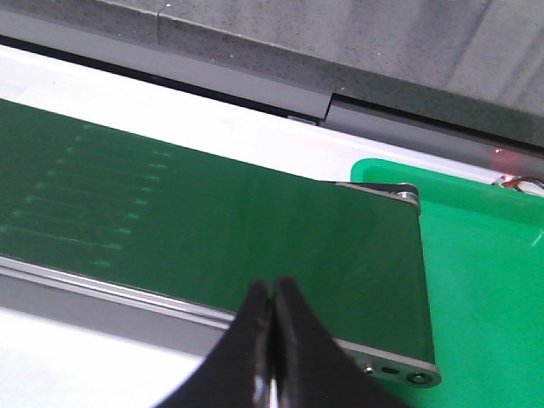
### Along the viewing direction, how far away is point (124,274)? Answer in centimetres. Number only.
28.0

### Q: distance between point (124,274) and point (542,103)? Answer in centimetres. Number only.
50.6

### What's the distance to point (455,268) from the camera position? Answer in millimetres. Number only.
428

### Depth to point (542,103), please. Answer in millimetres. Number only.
514

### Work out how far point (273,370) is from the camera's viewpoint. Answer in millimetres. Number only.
94

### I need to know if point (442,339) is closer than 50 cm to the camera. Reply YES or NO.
YES

